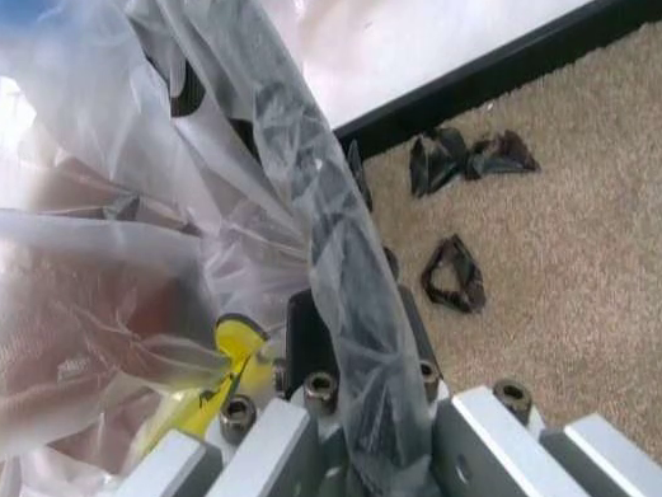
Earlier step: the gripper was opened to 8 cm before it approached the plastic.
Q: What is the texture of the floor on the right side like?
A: Beige, speckled and carpet-like
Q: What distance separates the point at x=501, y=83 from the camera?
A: 18.2 inches.
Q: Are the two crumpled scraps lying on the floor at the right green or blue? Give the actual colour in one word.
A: Black
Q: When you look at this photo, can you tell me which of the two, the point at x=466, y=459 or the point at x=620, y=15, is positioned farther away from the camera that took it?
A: The point at x=620, y=15.
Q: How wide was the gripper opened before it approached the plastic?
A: The gripper was opened to 8 cm.
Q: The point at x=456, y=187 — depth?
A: 18.2 inches.
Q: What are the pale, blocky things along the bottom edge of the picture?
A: The gripper's fingers
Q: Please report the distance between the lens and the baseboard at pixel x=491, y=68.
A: 17.7 inches.
